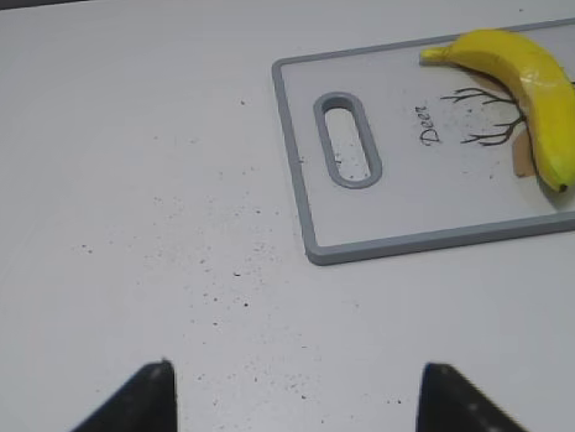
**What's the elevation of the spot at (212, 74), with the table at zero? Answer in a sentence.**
Its height is 0 mm.

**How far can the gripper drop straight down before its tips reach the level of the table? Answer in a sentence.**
The tips are 217 mm up.

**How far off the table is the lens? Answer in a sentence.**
The camera is at 332 mm.

